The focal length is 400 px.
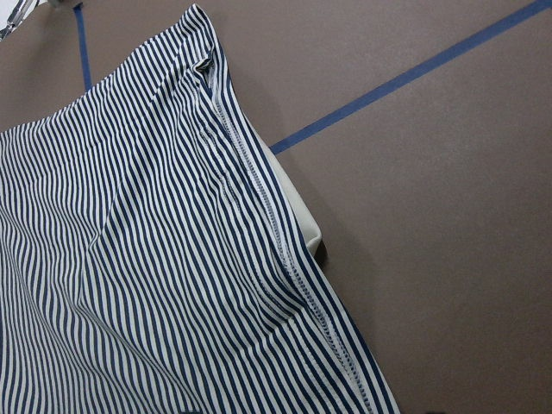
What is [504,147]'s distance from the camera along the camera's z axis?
0.833 feet

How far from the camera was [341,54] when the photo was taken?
32.9 centimetres

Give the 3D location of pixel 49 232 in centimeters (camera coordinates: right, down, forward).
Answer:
(-22.5, 2.6, 39.4)

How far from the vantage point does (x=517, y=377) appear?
212 millimetres

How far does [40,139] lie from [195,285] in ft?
0.923

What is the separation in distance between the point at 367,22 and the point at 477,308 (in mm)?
236

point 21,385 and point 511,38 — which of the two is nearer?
point 511,38

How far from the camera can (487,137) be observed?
0.853 ft

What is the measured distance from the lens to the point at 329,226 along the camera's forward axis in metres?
0.283

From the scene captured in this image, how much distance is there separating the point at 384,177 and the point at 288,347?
0.132 metres

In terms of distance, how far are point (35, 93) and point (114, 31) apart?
12.8 cm

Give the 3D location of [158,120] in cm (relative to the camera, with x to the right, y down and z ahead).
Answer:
(-11.4, -8.2, 38.3)

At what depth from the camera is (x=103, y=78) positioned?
0.453 metres

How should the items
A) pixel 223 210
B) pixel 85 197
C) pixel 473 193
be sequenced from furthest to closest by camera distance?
pixel 85 197, pixel 223 210, pixel 473 193

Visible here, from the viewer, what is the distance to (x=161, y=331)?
0.984 ft

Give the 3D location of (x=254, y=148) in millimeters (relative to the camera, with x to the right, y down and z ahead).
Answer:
(-18, -45, 316)

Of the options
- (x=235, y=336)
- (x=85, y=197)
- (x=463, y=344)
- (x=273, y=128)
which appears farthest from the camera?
(x=85, y=197)

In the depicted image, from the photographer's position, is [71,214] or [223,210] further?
[71,214]

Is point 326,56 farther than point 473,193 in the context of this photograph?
Yes

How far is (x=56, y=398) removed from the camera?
1.057ft

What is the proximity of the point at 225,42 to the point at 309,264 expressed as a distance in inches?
9.98

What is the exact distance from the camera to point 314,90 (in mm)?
328

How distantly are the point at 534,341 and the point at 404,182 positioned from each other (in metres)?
0.118
